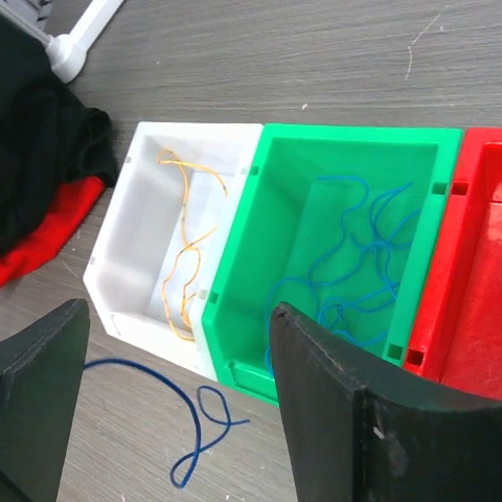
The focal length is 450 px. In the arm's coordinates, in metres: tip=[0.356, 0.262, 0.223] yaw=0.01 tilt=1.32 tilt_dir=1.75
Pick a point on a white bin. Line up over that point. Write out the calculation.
White bin: at (139, 245)
Where the gripper would land: (346, 379)
Gap right in the picture ≈ -0.150 m
Gap up in the picture ≈ 0.122 m
Picture right, in the arm's axes = (cos(yaw), sin(yaw)) = (cos(0.01), sin(0.01)) = (1.000, 0.010)
Picture up, in the arm's axes = (-sin(yaw), cos(yaw)) = (-0.010, 1.000)
Move = gap right * picture right + gap up * picture up = -0.150 * (1.000, 0.010) + 0.122 * (-0.010, 1.000) = (-0.151, 0.120) m
Goal = tip + move = (0.356, 0.262) + (-0.151, 0.120) = (0.205, 0.382) m
Distance to move = sqrt((-0.151)^2 + 0.120^2) = 0.193 m
Already lined up (within 0.02 m)? 0.193 >= 0.02, so no
